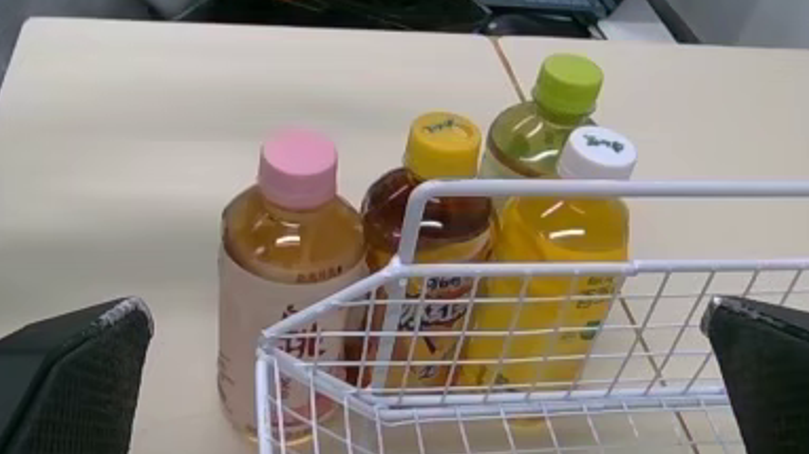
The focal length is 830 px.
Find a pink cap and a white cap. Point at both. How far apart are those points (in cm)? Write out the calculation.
Pink cap: pixel (298, 163), depth ≈ 32.5 cm
White cap: pixel (600, 153), depth ≈ 35.0 cm
Gap across the image ≈ 12.7 cm
Depth gap = 35.0 - 32.5 = 2.5 cm
Distance = sqrt(gap across the image^2 + depth gap^2) = sqrt(12.7^2 + 2.5^2) = 12.9 cm
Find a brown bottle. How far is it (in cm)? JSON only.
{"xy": [444, 138], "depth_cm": 34.8}
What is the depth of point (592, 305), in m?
0.365
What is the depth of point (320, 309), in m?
0.221
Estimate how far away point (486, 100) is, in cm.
66.6
